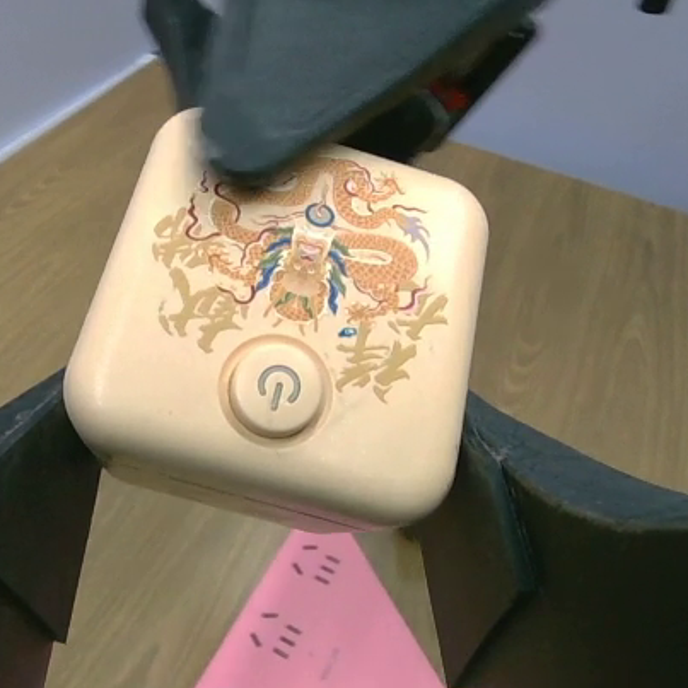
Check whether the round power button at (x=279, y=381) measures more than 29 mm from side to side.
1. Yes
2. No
2.
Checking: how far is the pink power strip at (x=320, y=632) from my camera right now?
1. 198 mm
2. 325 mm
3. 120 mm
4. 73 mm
2.
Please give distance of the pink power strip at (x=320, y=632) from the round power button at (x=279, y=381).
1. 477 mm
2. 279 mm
2.
